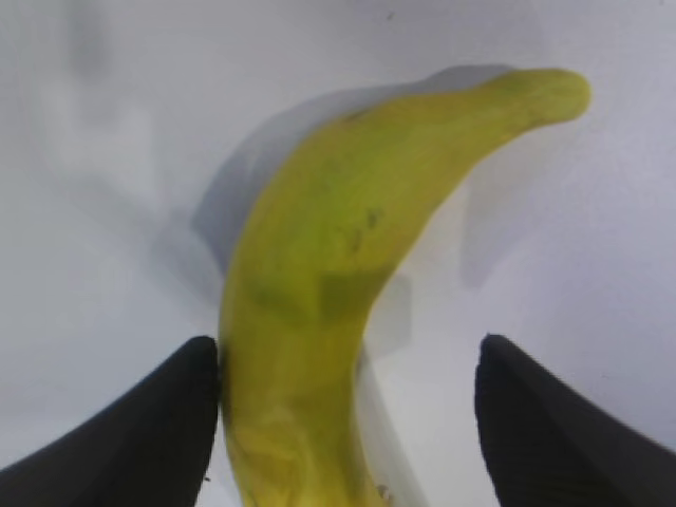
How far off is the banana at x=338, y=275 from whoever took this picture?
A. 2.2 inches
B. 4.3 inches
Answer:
B.
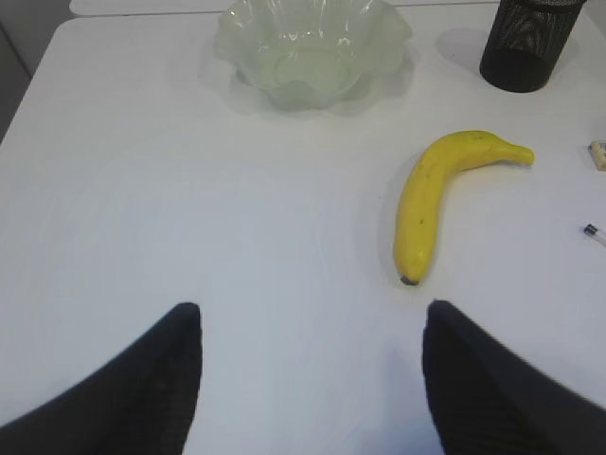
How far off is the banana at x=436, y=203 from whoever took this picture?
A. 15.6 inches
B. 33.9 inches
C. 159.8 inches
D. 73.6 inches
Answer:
A.
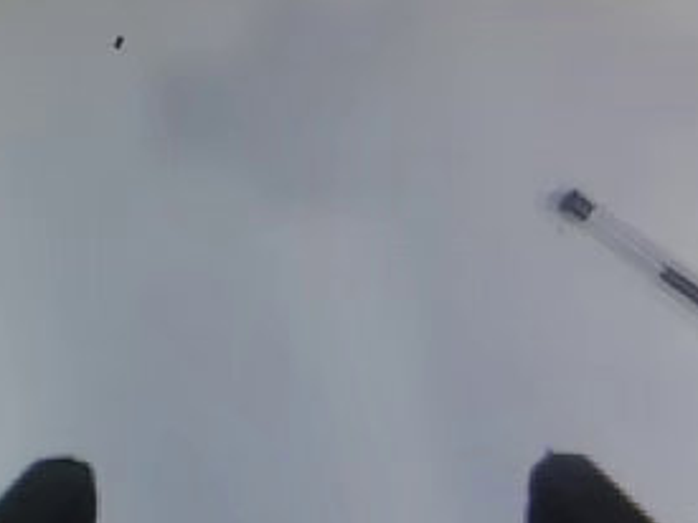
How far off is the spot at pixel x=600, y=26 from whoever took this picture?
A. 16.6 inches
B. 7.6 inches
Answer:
A.
